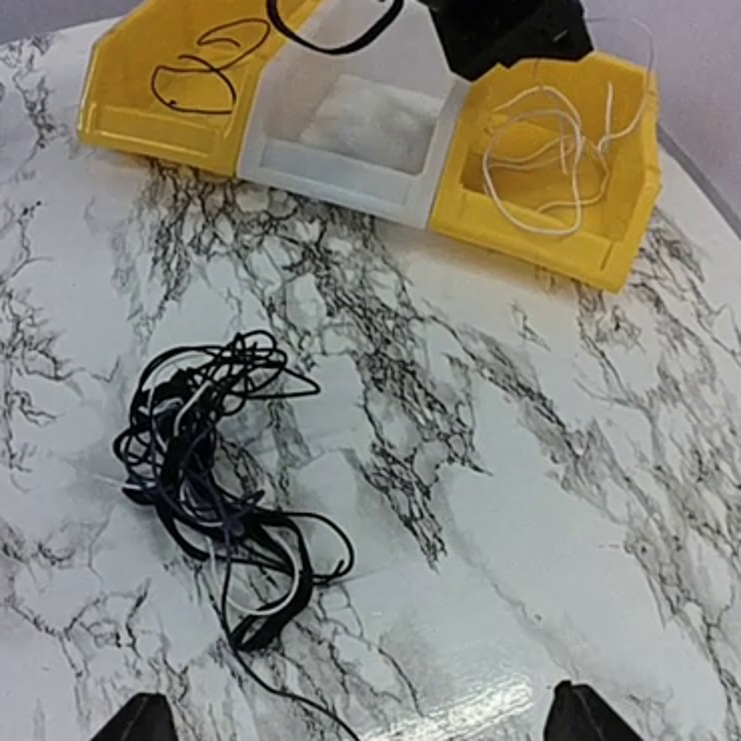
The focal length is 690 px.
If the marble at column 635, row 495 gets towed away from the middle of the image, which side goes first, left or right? right
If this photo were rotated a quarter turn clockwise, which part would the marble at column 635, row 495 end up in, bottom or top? bottom
